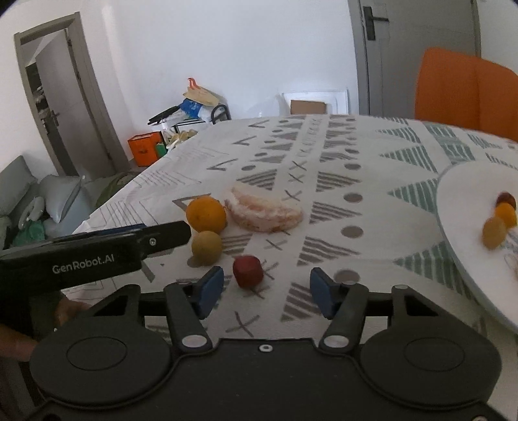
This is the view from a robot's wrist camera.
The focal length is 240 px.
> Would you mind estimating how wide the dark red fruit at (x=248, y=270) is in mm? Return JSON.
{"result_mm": 22}
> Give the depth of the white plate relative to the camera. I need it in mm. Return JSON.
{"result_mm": 152}
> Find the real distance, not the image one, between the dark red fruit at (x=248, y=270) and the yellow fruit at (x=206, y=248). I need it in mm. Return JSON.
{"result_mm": 43}
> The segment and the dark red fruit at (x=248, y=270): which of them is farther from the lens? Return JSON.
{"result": "segment"}
